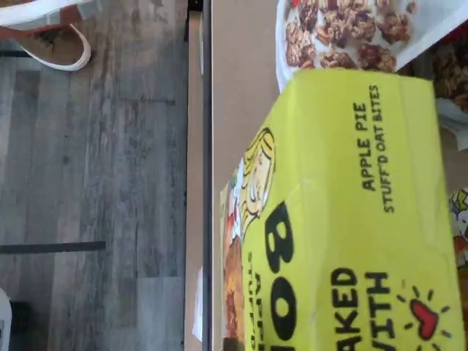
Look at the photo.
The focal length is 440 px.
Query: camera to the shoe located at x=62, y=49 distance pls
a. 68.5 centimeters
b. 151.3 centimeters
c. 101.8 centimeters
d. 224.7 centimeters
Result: c
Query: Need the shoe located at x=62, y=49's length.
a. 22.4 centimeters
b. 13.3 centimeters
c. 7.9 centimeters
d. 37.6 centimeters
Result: b
